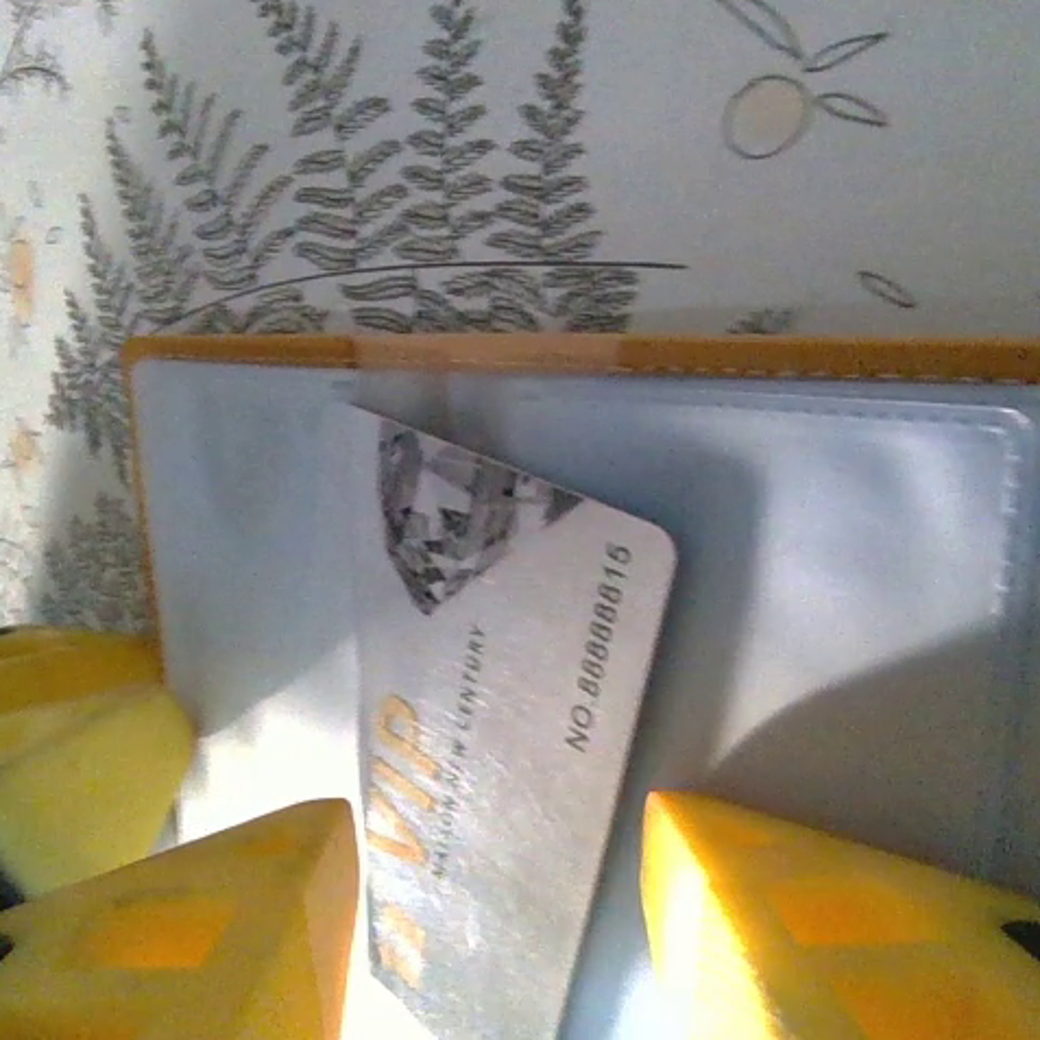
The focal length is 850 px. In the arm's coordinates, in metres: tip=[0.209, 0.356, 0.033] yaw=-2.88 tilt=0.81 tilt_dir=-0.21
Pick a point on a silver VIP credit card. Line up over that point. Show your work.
Silver VIP credit card: at (509, 692)
Where the gripper would land: (553, 813)
Offset right in the picture ≈ -0.006 m
Offset up in the picture ≈ 0.014 m
Picture right, in the arm's axes = (cos(yaw), sin(yaw)) = (cos(-2.88), sin(-2.88)) = (-0.966, -0.259)
Picture up, in the arm's axes = (-sin(yaw), cos(yaw)) = (0.259, -0.966)
Move = offset right * picture right + offset up * picture up = -0.006 * (-0.966, -0.259) + 0.014 * (0.259, -0.966) = (0.009, -0.012) m
Goal = tip + move = (0.209, 0.356) + (0.009, -0.012) = (0.218, 0.344) m
Distance to move = sqrt(0.009^2 + (-0.012)^2) = 0.015 m
Already lined up (within 0.02 m)? 0.015 < 0.02, so yes
